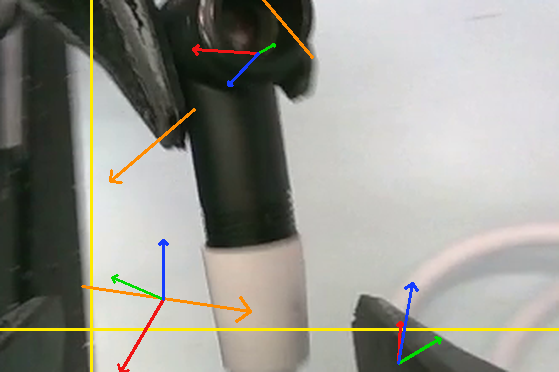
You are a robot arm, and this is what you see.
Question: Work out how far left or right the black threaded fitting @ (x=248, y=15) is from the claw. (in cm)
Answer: right: 0.8 centimetres

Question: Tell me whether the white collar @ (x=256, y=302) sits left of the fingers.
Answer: no

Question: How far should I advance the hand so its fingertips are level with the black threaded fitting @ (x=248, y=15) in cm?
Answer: roughly 3.1 centimetres

